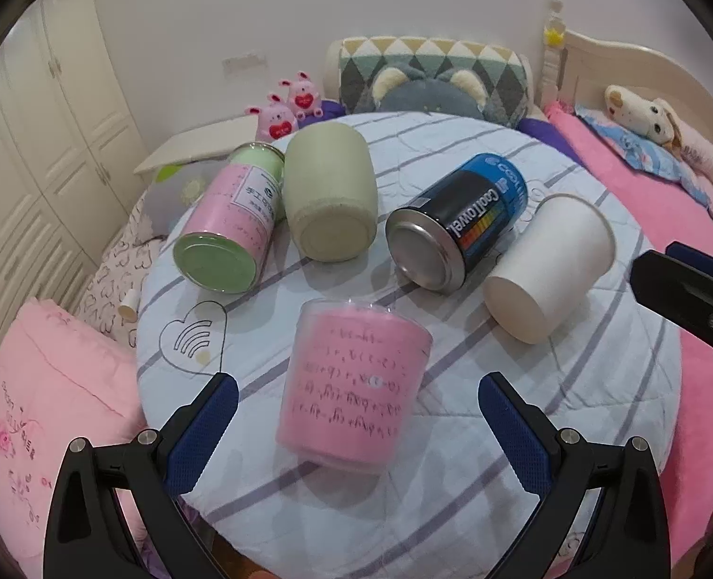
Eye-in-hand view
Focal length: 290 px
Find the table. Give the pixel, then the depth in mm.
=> column 468, row 452, 131 mm
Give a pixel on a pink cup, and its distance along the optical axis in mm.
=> column 353, row 387, 108 mm
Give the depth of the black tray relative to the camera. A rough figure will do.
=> Not in frame
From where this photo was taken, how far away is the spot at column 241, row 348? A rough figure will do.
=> 182 mm
